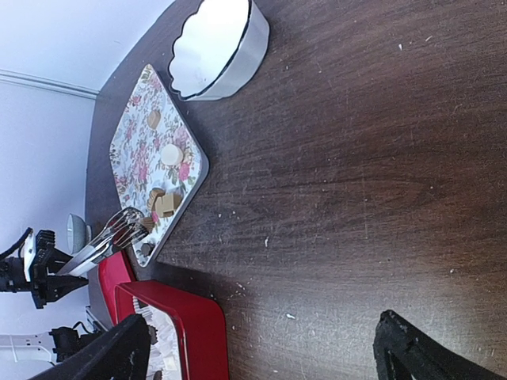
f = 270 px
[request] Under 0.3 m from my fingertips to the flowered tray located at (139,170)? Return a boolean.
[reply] false
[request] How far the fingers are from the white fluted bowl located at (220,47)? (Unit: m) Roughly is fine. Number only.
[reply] 0.31
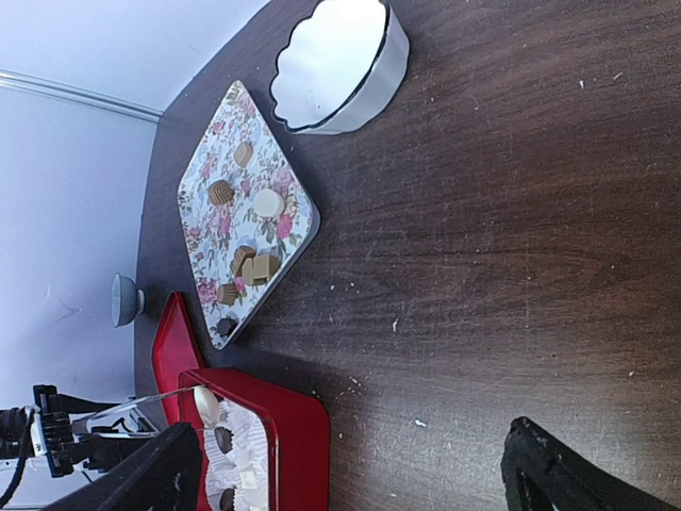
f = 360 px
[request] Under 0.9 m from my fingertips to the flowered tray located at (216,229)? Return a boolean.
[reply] true
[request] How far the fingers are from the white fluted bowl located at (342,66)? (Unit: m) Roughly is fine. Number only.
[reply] 0.31
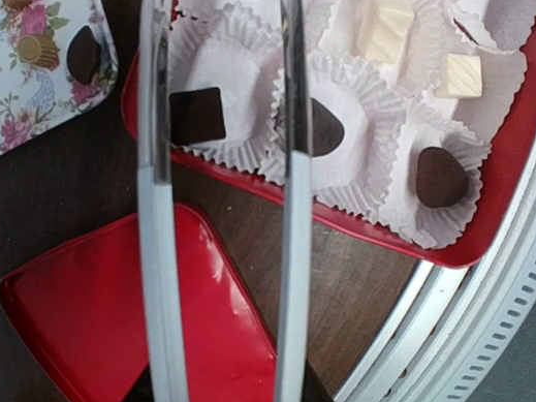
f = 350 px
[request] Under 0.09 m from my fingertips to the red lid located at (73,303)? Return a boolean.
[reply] false
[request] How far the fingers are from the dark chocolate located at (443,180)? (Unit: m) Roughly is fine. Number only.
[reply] 0.15
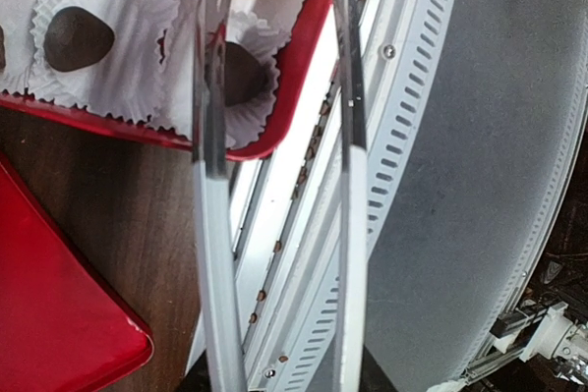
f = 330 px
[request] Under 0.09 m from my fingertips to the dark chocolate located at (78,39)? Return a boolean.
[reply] false
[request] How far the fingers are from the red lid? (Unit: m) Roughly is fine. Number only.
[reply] 0.19
